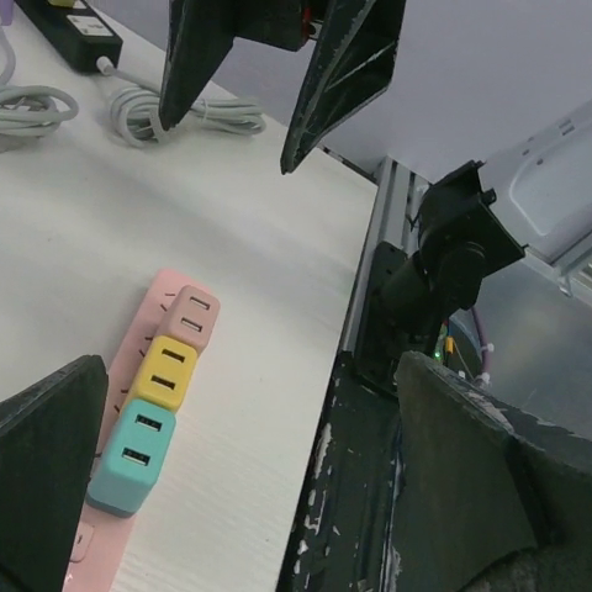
> To get the teal plug out of the picture by the shortest sideways route, do I slide it right or left?
left
> To grab the pink socket strip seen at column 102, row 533, should the operator jog the gripper to the left or right, as seen in the camera image?
left
> If a spotlight crossed the photo starting at the right edge, would it light the teal plug before or after lighting the centre?
after
